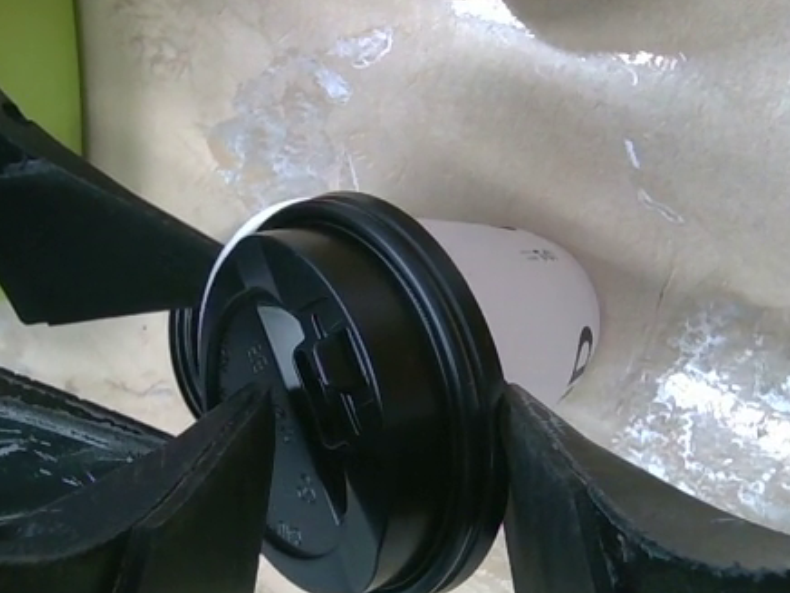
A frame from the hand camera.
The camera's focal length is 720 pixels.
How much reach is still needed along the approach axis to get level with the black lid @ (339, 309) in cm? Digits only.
0.7
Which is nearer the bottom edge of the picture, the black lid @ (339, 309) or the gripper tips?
the gripper tips
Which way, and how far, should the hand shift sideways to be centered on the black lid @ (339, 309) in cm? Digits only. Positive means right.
-0.8
